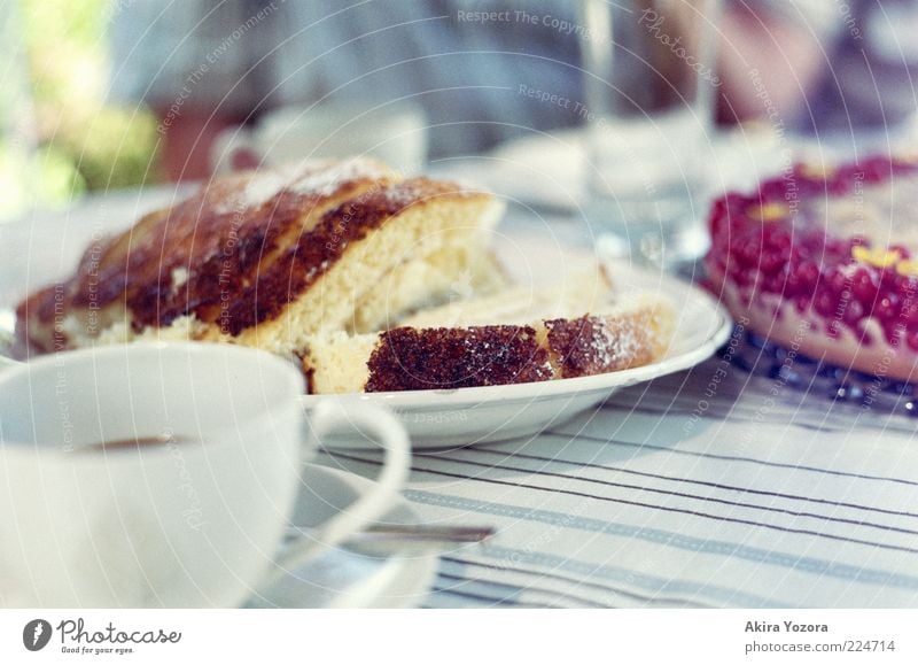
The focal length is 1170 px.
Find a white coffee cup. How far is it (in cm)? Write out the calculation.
Position in the image: (326, 137)
Edge pixels: (214, 144), (425, 130)
Size in pixels = √((425 − 214)² + (144 − 130)²) = 211 px
Real size ≈ 11.0 cm
Distance = focal length × real size ÷ size in pixels = 1170 × 11.0 ÷ 211 = 61.0 cm
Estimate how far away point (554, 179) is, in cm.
68.1
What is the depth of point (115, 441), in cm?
45.2
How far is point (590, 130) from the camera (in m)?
0.648
